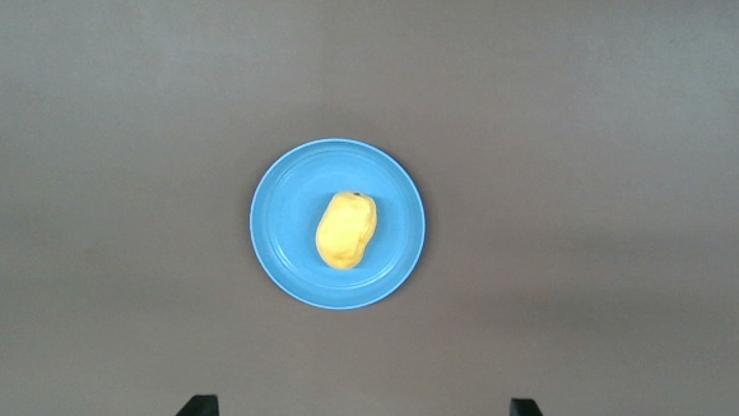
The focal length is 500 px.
**Tell me which is smaller in real life, the light-blue plate seen at (x=294, y=192) or the yellow potato.**
The yellow potato

**Looking through the camera, how would the yellow potato seen at (x=345, y=227) have to move, left/right, up/down and forward/back, to end up at the light-blue plate seen at (x=294, y=192)?**
Left by 6.3cm, up by 4.1cm, forward by 3.4cm

